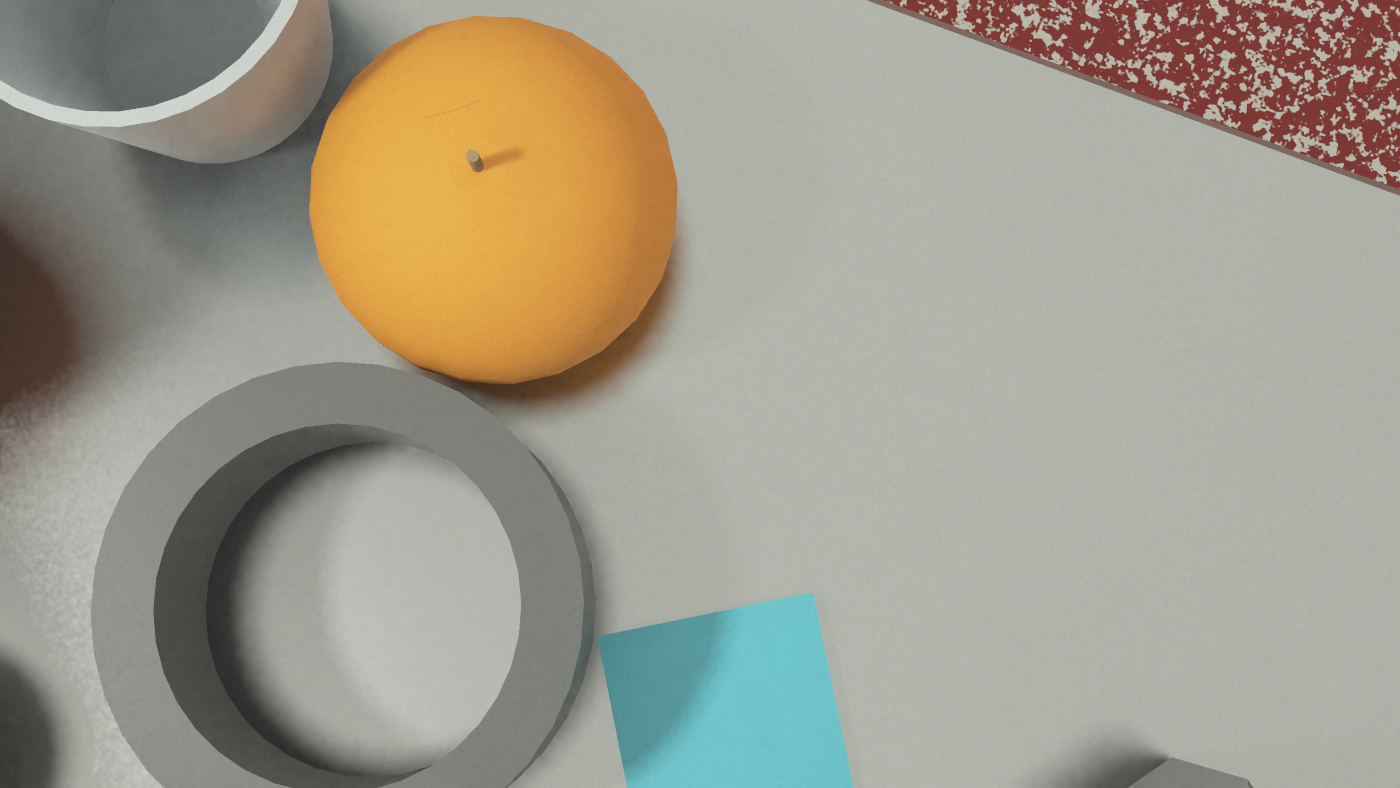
pixel [1046, 10] depth from viewpoint: 1314 mm
pixel [534, 664] depth from viewpoint: 457 mm
pixel [481, 411] depth from viewpoint: 462 mm
